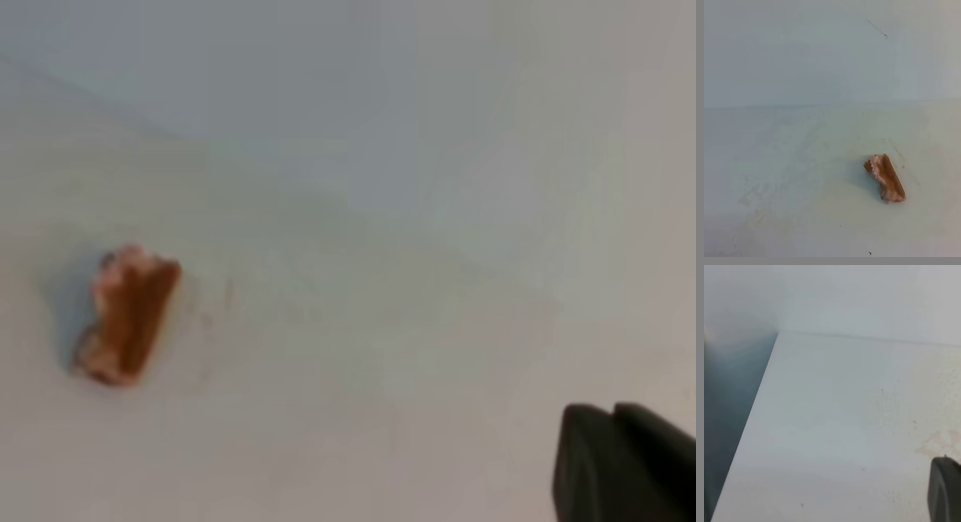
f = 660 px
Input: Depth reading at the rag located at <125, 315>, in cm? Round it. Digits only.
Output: 46
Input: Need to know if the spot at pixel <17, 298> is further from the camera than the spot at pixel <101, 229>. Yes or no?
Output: no
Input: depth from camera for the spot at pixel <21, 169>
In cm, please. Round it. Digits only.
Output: 54
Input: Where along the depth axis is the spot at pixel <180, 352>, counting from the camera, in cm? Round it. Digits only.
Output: 47
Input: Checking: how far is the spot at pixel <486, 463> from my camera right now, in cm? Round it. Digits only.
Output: 48
